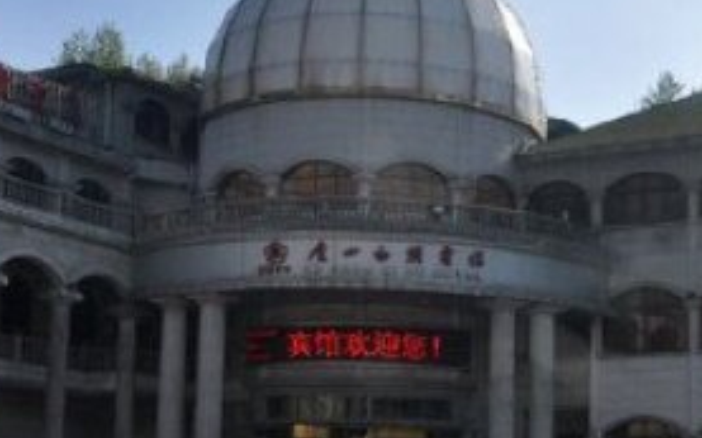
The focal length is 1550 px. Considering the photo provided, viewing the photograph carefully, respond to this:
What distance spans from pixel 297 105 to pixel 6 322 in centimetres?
1177

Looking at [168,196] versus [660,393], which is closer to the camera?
[660,393]

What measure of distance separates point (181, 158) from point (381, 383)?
1539cm

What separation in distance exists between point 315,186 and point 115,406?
9578mm

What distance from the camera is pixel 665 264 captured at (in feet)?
161

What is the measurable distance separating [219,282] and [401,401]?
6714 millimetres

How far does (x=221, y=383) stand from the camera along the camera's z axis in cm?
4709

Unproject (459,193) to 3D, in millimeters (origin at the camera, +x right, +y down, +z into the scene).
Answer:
(3596, -845, 51486)

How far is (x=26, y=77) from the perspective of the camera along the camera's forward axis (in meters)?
53.8

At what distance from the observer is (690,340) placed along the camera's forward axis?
157 feet

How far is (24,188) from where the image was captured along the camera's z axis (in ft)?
158

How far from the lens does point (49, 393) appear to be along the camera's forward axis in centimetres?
4738

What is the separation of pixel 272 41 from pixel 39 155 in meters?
8.55

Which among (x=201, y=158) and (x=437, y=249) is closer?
(x=437, y=249)

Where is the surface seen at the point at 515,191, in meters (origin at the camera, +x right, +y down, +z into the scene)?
(5.56, -0.96, 52.50)

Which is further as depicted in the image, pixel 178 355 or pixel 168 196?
pixel 168 196

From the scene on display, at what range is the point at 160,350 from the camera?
50.5 meters

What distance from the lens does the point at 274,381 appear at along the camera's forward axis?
160 ft

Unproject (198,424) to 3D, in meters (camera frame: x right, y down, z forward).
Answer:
(-4.45, 6.04, 46.18)

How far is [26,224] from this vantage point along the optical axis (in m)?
46.6

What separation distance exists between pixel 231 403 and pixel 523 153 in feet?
42.1
